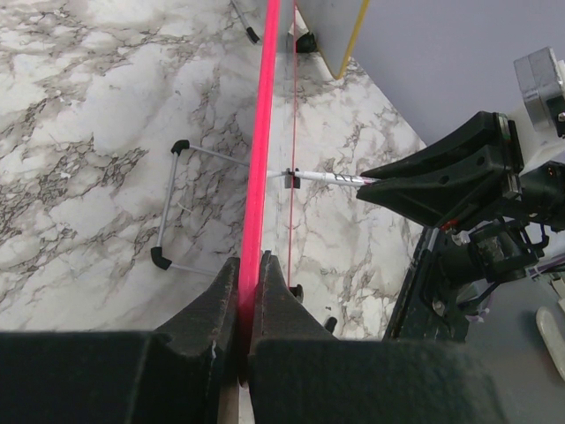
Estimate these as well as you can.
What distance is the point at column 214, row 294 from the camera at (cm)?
10.3

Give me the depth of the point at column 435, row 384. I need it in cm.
3.1

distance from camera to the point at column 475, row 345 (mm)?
632

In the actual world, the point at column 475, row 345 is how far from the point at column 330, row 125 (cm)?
43.5

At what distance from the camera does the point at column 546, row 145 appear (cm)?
27.7

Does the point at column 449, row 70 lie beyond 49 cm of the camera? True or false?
True.

